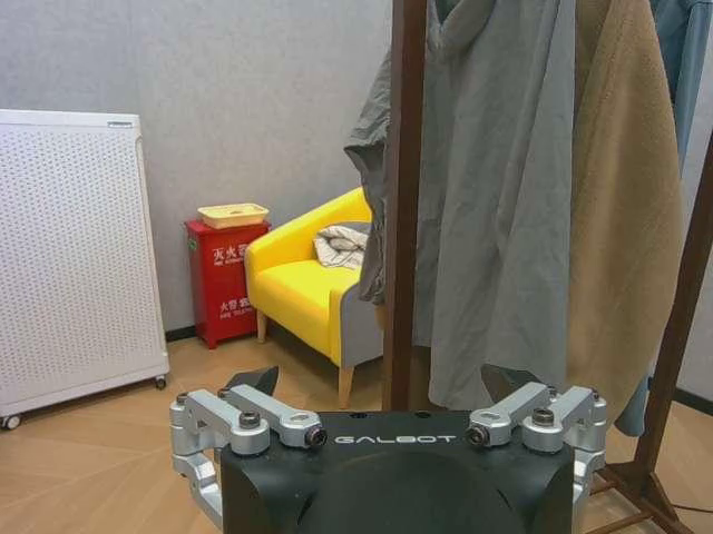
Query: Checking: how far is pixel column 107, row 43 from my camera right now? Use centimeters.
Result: Maybe 169.4 centimeters.
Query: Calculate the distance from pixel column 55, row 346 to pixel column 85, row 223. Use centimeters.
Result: About 43.7 centimeters apart.
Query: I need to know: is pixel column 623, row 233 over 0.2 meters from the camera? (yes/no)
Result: Yes
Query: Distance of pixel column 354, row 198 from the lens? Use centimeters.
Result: Close to 221.4 centimeters.
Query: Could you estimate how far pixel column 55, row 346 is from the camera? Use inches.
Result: Estimated at 58.2 inches.
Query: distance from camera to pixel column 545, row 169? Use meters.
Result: 0.450 meters, roughly.
